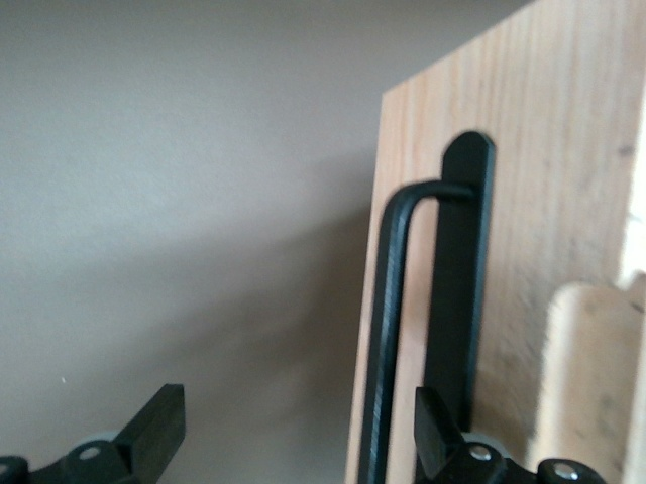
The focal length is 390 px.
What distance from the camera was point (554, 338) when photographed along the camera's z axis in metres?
0.112

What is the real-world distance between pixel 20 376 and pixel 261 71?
32.9 centimetres

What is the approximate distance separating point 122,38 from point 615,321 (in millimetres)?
379

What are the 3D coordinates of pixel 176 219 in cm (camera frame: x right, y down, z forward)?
(-13.2, -2.5, 34.5)

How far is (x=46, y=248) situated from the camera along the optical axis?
31.4 cm

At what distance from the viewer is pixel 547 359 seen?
114 mm

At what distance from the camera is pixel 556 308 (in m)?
0.113

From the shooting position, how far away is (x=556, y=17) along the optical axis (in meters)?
0.124

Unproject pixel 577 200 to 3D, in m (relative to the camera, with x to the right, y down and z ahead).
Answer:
(0.075, -0.014, 0.115)

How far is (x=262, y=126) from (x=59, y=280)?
0.714 feet

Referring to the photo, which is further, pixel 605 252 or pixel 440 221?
pixel 440 221

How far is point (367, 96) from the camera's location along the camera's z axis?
39.9cm

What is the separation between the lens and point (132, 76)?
1.066ft

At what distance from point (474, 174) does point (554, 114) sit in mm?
34

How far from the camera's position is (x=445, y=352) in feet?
0.517

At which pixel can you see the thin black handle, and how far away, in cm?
(389, 333), 13.5 cm

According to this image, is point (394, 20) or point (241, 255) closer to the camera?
point (241, 255)

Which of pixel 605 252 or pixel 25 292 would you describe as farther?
pixel 25 292
